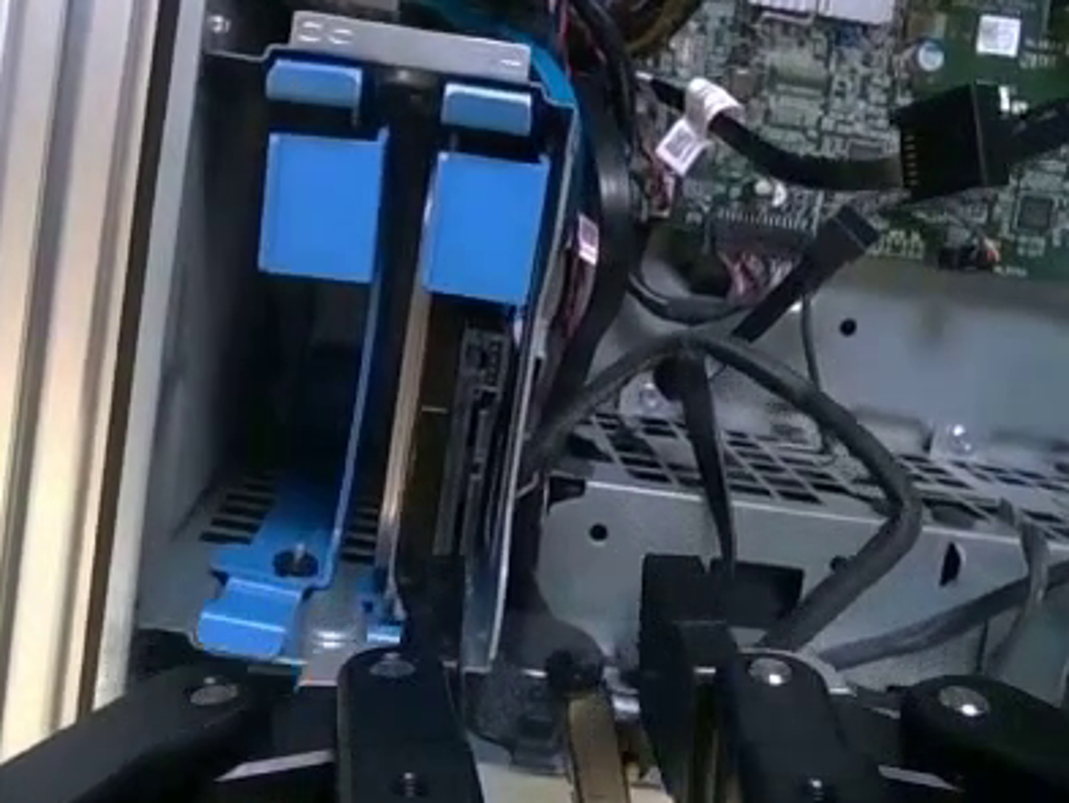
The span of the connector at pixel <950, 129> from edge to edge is 14mm.
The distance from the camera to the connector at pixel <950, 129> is 143mm.
